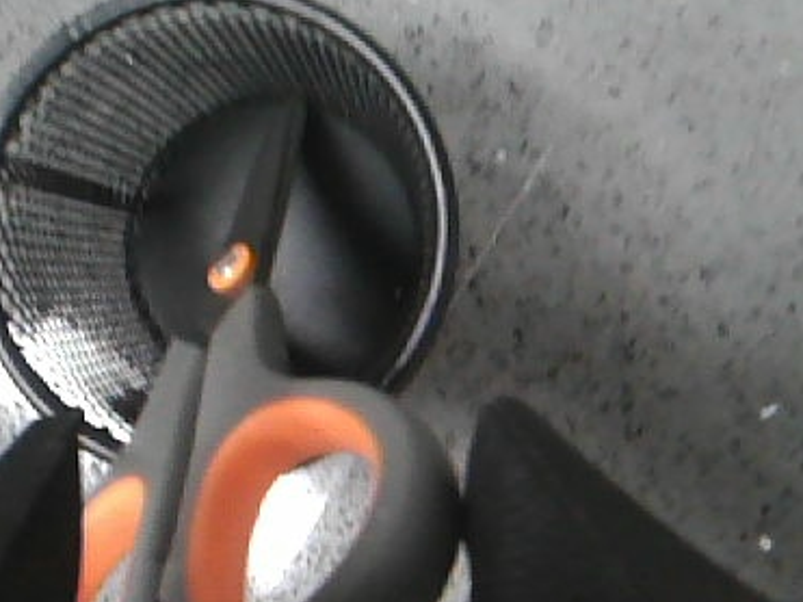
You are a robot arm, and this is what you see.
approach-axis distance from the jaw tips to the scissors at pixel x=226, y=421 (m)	0.024
